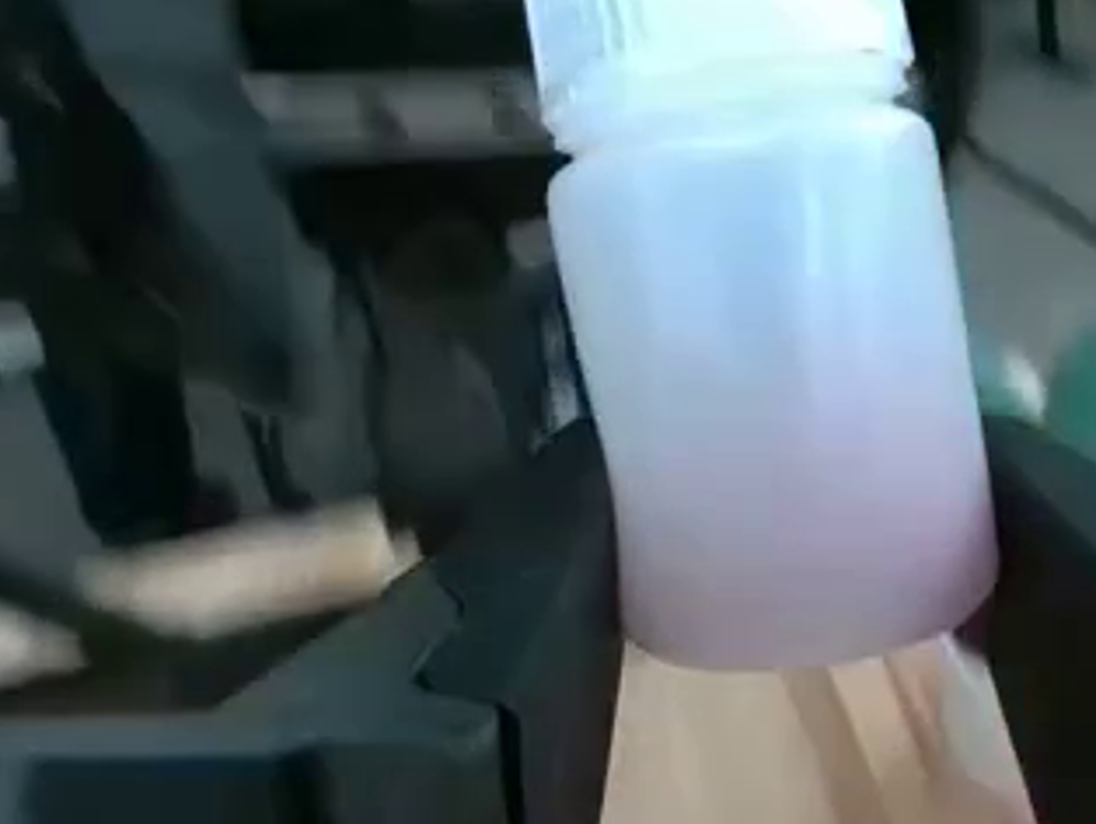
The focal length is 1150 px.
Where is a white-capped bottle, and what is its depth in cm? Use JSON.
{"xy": [752, 204], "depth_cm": 8.3}
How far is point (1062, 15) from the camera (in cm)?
497.0
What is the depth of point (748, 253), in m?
0.08
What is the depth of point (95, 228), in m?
0.16
